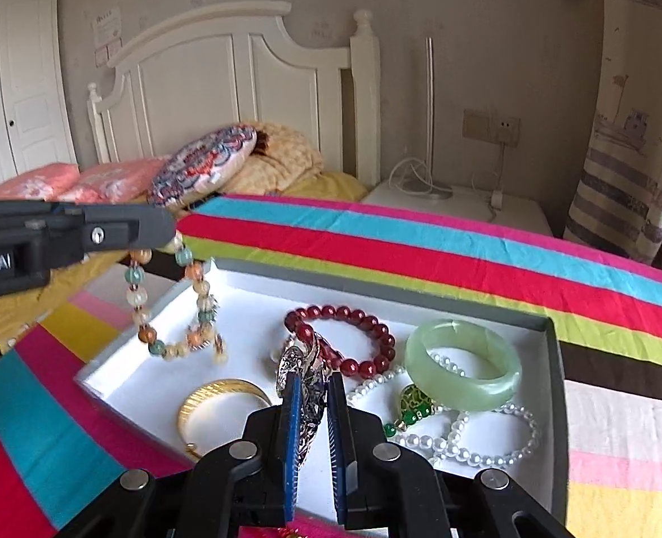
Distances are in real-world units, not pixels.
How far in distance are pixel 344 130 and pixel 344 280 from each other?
933 millimetres

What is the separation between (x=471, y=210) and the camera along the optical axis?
0.846 metres

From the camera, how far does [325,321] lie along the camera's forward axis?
26.6 centimetres

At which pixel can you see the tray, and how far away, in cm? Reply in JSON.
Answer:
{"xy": [253, 315], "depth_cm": 27.7}

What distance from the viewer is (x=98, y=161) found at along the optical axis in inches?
62.73

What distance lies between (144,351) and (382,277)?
0.218 m

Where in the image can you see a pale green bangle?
[462,363]

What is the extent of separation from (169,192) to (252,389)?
2.660 feet

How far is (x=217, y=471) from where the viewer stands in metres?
0.065

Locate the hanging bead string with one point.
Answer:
[166,309]

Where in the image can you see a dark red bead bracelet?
[342,338]

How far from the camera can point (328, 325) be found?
0.263 metres

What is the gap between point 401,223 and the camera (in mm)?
429

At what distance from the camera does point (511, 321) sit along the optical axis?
0.227 m

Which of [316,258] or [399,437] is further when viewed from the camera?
[316,258]

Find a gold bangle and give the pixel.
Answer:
(220, 405)

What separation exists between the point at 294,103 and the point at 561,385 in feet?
3.732

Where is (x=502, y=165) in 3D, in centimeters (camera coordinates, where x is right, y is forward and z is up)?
(53.1, 94.9, 32.8)

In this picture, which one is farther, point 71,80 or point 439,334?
point 71,80

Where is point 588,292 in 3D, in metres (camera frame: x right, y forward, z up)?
(0.272, 0.292, -0.018)

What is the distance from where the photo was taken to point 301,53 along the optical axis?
976mm
